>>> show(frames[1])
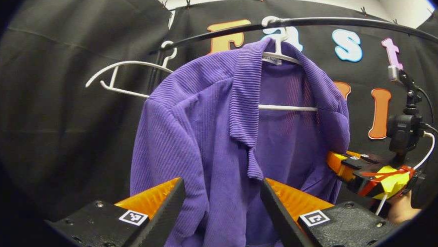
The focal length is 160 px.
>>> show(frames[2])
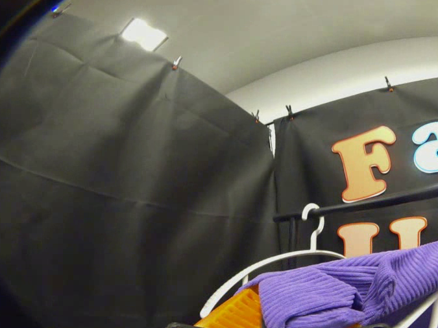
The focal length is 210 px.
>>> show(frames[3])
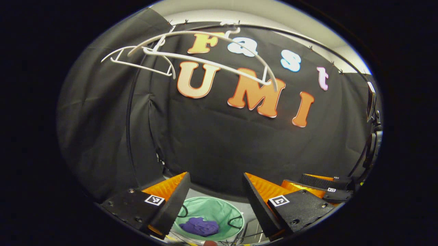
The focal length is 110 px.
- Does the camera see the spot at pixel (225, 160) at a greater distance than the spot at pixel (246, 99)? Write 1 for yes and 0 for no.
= 1
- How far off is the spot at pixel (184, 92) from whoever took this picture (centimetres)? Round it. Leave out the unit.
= 75
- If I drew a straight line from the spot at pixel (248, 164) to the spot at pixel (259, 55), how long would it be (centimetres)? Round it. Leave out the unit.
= 93
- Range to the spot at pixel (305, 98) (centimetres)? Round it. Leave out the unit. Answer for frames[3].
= 59
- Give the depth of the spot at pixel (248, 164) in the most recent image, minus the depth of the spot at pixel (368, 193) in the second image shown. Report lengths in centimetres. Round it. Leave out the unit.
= 21
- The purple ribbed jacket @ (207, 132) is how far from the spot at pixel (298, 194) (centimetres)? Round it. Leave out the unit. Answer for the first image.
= 13
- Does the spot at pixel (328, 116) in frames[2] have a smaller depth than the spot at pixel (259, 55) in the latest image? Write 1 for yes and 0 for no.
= 0
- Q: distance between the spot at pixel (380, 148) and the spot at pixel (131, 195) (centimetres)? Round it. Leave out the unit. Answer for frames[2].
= 84
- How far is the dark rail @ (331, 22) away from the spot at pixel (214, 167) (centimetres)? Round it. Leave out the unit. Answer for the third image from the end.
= 33
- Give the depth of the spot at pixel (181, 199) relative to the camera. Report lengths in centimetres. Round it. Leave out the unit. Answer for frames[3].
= 10
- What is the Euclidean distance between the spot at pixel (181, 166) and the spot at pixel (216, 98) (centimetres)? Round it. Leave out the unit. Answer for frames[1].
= 10
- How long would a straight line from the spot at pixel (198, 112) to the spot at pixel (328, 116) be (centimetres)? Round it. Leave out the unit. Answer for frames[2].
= 58
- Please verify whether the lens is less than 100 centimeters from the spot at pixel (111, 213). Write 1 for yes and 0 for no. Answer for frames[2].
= 1
